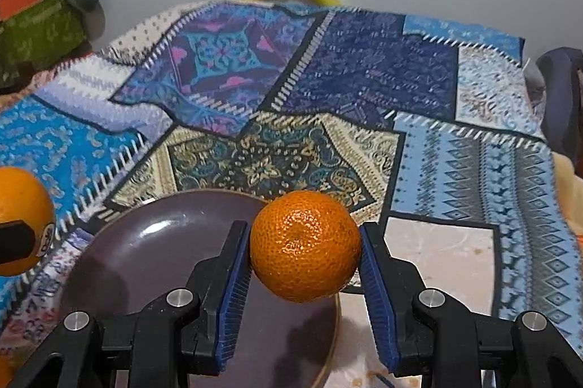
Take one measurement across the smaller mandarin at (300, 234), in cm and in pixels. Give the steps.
Actual size ≈ 3.6 cm
Opposite edges: (288, 192), (319, 298)
Size in pixels = sqrt((319 - 288)^2 + (298 - 192)^2) = 110 px
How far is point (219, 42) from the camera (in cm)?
47.0
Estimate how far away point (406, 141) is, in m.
0.340
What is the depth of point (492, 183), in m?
0.303
